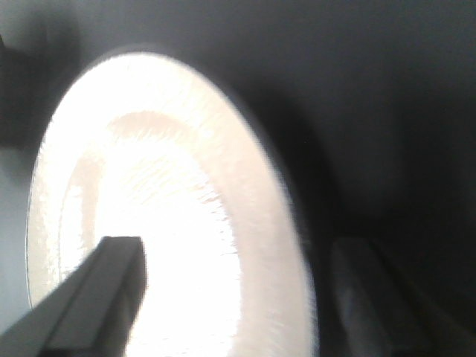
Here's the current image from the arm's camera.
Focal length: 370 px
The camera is 5.6 inches above the table.
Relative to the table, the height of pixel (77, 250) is 1.1 inches.
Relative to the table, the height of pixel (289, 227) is 1.6 inches.
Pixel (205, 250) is 0.6 inches above the table.
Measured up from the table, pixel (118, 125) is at 1.3 inches.
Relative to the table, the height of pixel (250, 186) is 1.2 inches.
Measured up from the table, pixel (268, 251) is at 1.1 inches.
